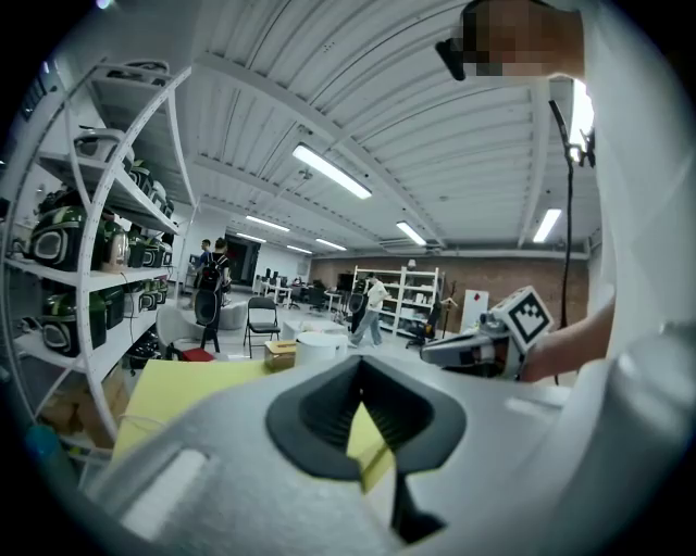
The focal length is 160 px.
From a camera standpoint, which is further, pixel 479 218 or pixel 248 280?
pixel 248 280

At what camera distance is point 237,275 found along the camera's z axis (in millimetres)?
4851

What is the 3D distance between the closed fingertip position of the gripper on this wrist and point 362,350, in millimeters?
3227

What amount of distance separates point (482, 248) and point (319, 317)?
4.87m

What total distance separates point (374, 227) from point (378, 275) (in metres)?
1.58

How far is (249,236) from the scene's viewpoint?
4.64m

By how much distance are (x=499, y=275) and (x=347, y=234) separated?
4.40 meters

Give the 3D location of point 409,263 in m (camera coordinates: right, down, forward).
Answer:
(1.534, -0.342, 4.455)

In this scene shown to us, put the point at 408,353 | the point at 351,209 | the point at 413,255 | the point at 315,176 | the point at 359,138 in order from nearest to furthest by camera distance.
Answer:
the point at 359,138 < the point at 315,176 < the point at 408,353 < the point at 351,209 < the point at 413,255

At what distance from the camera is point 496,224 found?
8.641 feet

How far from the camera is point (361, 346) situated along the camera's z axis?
315.6 cm

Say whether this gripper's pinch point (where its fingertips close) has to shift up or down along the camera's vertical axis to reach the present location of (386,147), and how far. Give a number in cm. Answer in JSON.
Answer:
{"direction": "up", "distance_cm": 160.7}

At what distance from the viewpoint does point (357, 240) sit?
17.563ft

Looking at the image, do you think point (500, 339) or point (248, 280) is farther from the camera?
point (248, 280)

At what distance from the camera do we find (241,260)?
4882 millimetres

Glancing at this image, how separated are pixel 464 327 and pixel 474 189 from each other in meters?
2.82

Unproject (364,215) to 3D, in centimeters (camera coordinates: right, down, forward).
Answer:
(23.8, -141.1, 370.6)

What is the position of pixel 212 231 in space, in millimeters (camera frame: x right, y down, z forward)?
(-4326, -1334, 3988)

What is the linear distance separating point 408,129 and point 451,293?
3586 millimetres

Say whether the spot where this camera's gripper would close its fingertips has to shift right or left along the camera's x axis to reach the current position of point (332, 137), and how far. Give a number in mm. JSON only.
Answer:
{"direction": "left", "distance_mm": 244}

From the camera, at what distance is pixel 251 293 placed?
197.88 inches

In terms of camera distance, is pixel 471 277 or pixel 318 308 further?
pixel 318 308

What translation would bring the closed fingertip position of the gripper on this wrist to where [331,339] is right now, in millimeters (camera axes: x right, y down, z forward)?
(-91, 174, 445)

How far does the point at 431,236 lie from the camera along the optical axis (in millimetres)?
3996

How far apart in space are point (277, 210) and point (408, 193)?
331.4 centimetres

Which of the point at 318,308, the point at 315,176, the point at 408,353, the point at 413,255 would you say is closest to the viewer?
the point at 315,176

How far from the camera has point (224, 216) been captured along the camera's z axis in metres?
4.17
